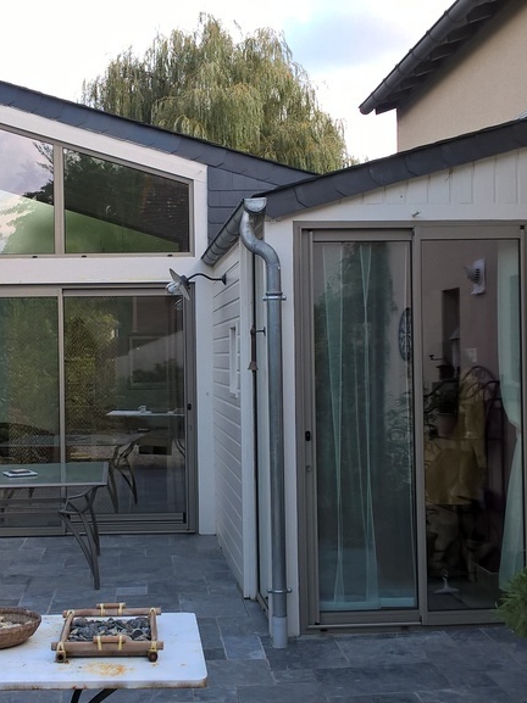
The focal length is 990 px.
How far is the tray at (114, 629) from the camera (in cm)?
289.4
